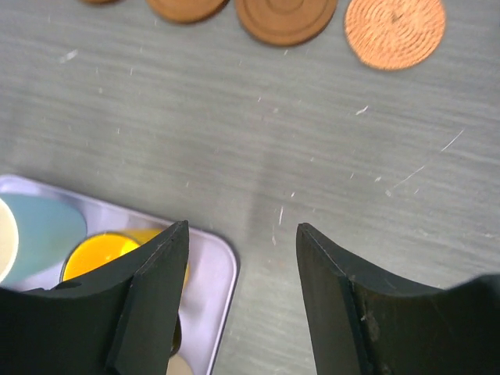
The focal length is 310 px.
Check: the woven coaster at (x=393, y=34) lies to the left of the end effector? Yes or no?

no

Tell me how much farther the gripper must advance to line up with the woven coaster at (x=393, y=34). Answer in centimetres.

About 23.8 centimetres along the axis.

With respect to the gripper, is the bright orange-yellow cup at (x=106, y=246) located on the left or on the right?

Left.

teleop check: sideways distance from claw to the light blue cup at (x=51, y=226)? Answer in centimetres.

Roughly 17.7 centimetres left.

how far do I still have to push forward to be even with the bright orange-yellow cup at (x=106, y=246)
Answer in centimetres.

The bright orange-yellow cup at (x=106, y=246): 4.3 centimetres.

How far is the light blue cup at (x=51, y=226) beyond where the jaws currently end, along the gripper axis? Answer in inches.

The light blue cup at (x=51, y=226): 2.8 inches.

